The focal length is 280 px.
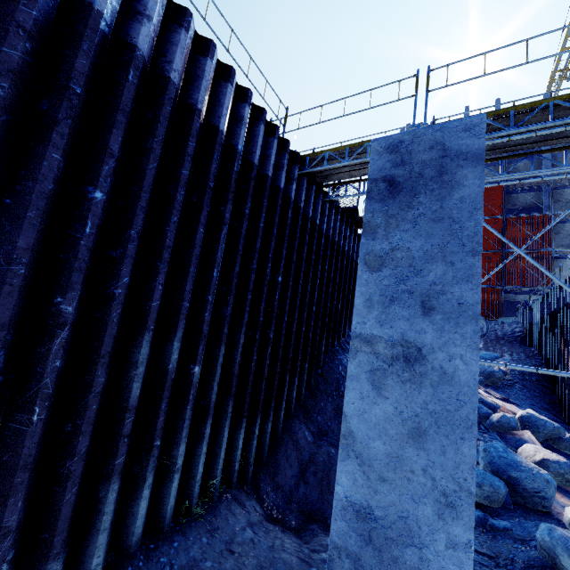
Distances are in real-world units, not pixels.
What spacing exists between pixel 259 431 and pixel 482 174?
6422mm

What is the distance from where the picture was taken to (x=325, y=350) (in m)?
9.20

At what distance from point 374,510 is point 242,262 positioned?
475cm

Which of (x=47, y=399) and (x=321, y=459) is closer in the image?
(x=47, y=399)

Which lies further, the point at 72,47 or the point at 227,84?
the point at 227,84

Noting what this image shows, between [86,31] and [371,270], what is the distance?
407 cm

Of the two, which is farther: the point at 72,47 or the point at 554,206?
the point at 554,206

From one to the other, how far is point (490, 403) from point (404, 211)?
14.3 m

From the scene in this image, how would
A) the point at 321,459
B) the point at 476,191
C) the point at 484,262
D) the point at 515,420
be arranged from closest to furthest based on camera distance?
the point at 476,191
the point at 321,459
the point at 515,420
the point at 484,262

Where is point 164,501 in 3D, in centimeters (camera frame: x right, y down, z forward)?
(-179, 322, 423)

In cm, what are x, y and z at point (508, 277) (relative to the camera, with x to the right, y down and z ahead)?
(2363, -80, 3019)

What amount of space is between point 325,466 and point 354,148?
734 centimetres

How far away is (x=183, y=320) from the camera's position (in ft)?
14.2

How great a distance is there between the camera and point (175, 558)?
12.7ft

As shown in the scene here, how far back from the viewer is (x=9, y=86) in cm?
262

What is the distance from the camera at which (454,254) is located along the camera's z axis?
145 cm

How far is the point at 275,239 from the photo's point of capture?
666 cm

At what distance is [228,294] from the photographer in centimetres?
520

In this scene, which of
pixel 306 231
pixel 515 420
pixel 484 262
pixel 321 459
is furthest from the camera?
pixel 484 262

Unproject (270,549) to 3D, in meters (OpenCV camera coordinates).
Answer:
(-0.23, 4.06, 4.38)

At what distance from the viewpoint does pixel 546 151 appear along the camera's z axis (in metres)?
5.80

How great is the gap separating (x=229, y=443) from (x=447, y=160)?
580 centimetres

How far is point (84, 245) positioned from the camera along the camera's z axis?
3.17m
